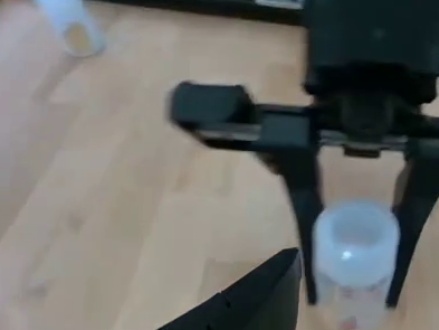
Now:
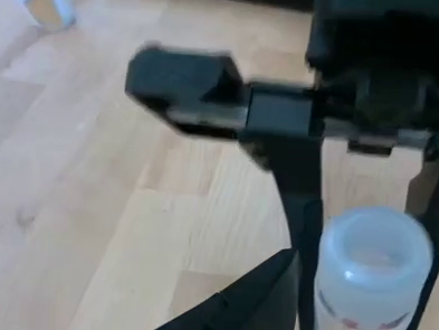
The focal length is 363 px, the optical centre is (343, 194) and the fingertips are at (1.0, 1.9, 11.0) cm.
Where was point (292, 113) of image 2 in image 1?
[294, 128]
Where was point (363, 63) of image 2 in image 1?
[347, 90]
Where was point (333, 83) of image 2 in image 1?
[325, 103]
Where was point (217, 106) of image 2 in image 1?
[236, 125]
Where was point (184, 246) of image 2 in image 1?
[210, 239]
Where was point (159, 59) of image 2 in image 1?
[190, 91]
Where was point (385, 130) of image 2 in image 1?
[369, 138]
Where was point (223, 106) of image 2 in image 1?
[241, 125]
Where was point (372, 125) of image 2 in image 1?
[357, 136]
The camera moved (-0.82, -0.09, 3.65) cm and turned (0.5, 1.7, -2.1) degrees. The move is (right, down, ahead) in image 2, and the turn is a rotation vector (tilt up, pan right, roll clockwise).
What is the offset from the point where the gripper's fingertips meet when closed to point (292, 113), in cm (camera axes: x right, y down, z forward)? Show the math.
Same point in image 1: (294, 128)
Lens distortion: small
With the camera's turn undone = (294, 128) rotated by (-0.5, -1.7, 2.1) degrees = (285, 129)
Parallax in y = 129 - 113 = 16 px
Pixels from centre = 129 - 194 = -65 px
Depth = (focal length × move down - pixels from centre × move ahead) / parallax = (363 × (-0.09) - (-65) × 3.65) / 16 = (-32.67 - (-237.25)) / 16 = 204.58 / 16 = 12.8 cm
Right of the camera = (x - centre x) × depth / focal length = (292 - 343) × 12.8 / 363 = -1.8 cm
Down from the camera = (y - centre y) × depth / focal length = (113 - 194) × 12.8 / 363 = -2.9 cm
Offset = (right, down, depth) - fingertips = (-1.8, -2.9, 12.8) - (1.0, 1.9, 11.0) = (-2.8, -4.8, 1.8) cm
Would closing now pinch that exact spot? no
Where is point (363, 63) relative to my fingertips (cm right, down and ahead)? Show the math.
Same point in image 1: (347, 90)
Lens distortion: small
With the camera's turn undone = (347, 90) rotated by (-0.5, -1.7, 2.1) degrees = (340, 93)
Parallax in y = 93 - 63 = 30 px
Pixels from centre = 93 - 194 = -101 px
Depth = (focal length × move down - pixels from centre × move ahead) / parallax = (363 × (-0.09) - (-101) × 3.65) / 30 = (-32.67 - (-368.65)) / 30 = 335.98 / 30 = 11.2 cm
Right of the camera = (x - centre x) × depth / focal length = (363 - 343) × 11.2 / 363 = 0.6 cm
Down from the camera = (y - centre y) × depth / focal length = (63 - 194) × 11.2 / 363 = -4.0 cm
Offset = (right, down, depth) - fingertips = (0.6, -4.0, 11.2) - (1.0, 1.9, 11.0) = (-0.4, -5.9, 0.2) cm
Would closing now pinch that exact spot? no
